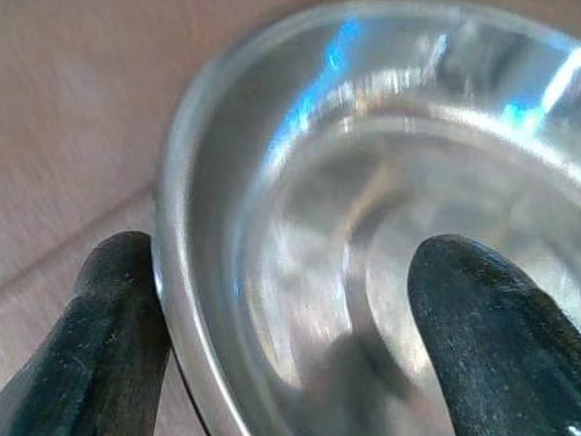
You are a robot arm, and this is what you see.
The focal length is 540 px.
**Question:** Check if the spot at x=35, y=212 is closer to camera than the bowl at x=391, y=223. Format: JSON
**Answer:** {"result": true}

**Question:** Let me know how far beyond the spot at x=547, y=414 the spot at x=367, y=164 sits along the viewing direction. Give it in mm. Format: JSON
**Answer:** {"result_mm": 98}

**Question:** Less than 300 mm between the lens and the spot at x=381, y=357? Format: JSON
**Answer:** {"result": true}

